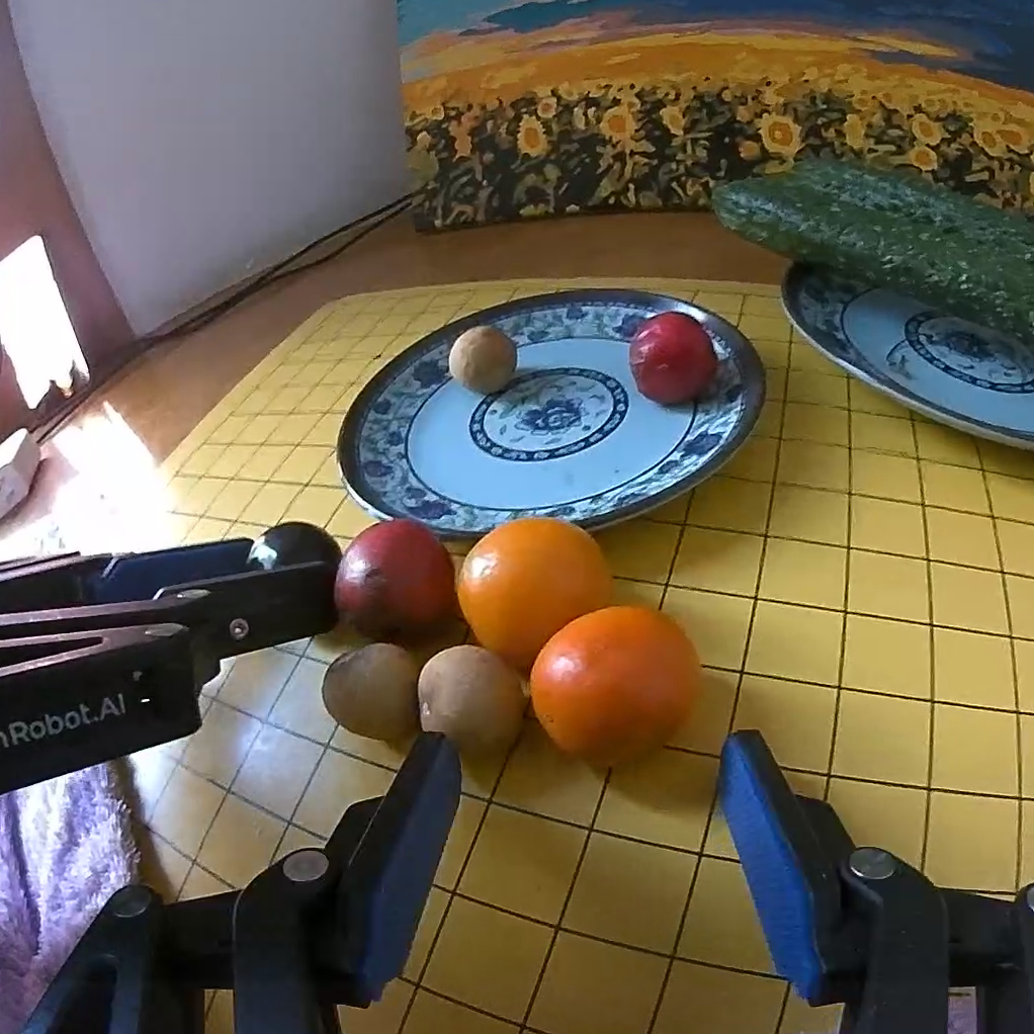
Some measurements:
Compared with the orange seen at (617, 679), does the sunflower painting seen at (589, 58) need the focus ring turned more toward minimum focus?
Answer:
no
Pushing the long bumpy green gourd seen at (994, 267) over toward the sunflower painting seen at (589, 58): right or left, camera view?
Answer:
left
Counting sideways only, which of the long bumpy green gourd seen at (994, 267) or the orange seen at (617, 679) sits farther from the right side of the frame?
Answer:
the orange
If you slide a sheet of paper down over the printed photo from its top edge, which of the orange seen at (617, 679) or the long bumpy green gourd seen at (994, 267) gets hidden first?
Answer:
the long bumpy green gourd
